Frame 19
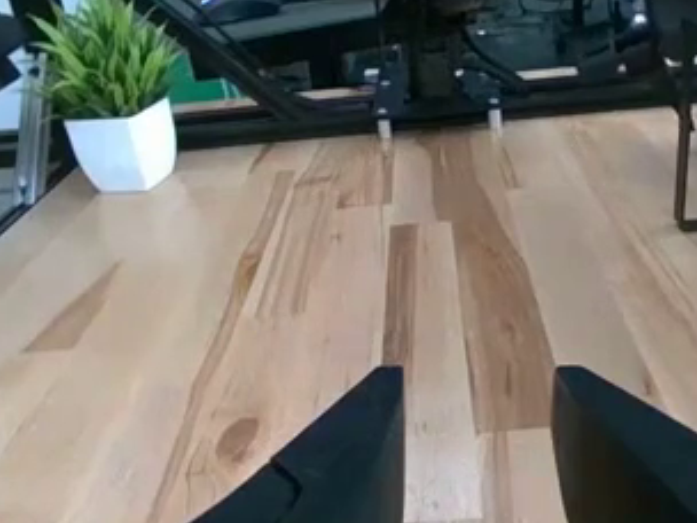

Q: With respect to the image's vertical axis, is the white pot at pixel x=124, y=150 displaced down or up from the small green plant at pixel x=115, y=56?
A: down
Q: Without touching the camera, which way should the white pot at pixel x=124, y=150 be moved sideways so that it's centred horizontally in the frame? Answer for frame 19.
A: right
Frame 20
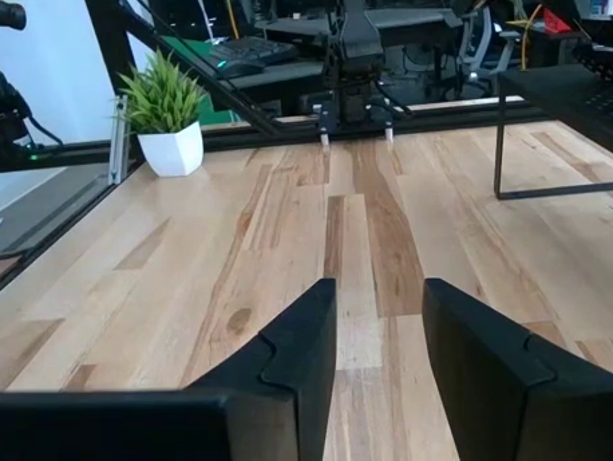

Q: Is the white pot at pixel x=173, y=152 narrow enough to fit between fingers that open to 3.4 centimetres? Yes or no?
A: no
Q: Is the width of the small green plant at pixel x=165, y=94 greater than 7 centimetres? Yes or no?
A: yes
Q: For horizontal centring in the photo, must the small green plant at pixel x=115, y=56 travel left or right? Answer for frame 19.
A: right
